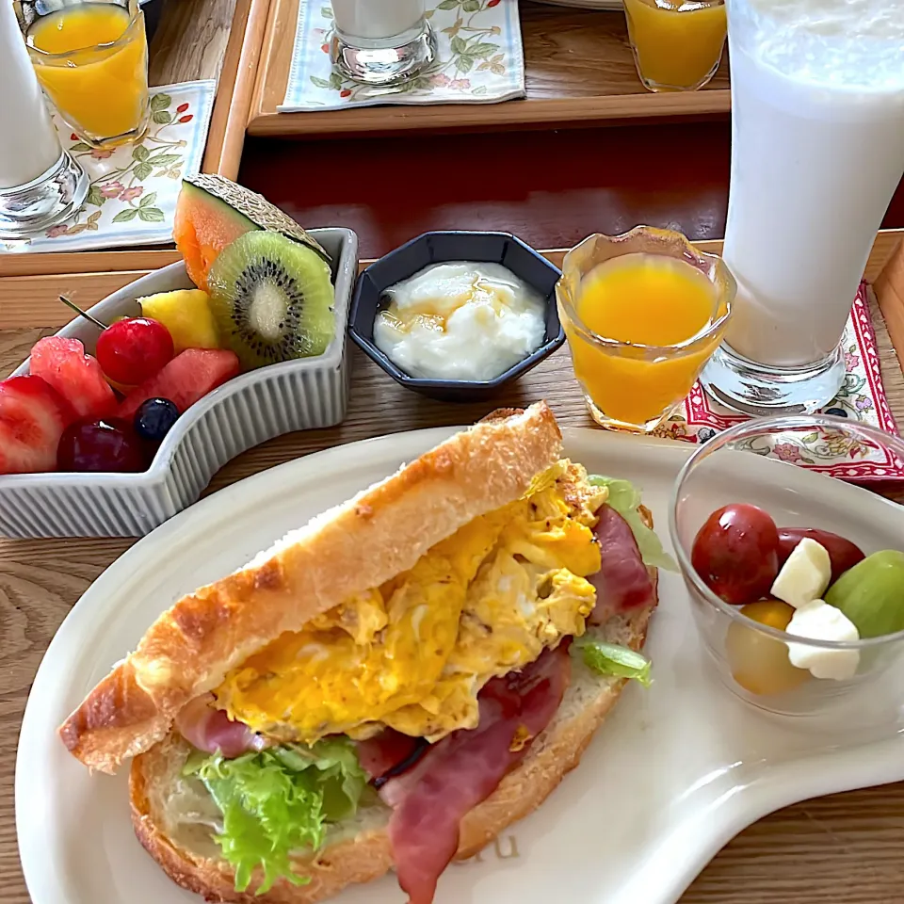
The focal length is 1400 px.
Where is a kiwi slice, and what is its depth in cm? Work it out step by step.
Location: (271, 299)
Opposite edges: (236, 238), (305, 357)
Size in pixels = sqrt((305 - 236)^2 + (357 - 238)^2) = 138 px
Actual size: about 5.1 cm
Depth = focal length * actual size / size in pixels = 1400 * 5.1 / 138 = 51.7 cm
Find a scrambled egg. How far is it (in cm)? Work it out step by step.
Location: (433, 624)
Opposite edges: (255, 729), (605, 494)
Size in pixels = sqrt((605 - 255)^2 + (729 - 494)^2) = 422 px
Actual size: about 12.9 cm
Depth = focal length * actual size / size in pixels = 1400 * 12.9 / 422 = 42.8 cm
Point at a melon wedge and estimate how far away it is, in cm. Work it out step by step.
Location: (223, 222)
Opposite edges: (174, 222), (308, 234)
Size in pixels = sqrt((308 - 174)^2 + (234 - 222)^2) = 135 px
Actual size: about 5.1 cm
Depth = focal length * actual size / size in pixels = 1400 * 5.1 / 135 = 52.9 cm
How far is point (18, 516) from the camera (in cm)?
49.9
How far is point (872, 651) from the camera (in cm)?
42.0
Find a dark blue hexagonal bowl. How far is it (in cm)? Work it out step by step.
Location: (443, 254)
Opposite edges: (352, 313), (554, 292)
Size in pixels = sqrt((554 - 352)^2 + (313 - 292)^2) = 203 px
Actual size: about 7.9 cm
Depth = focal length * actual size / size in pixels = 1400 * 7.9 / 203 = 54.5 cm
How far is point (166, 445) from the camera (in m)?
0.49
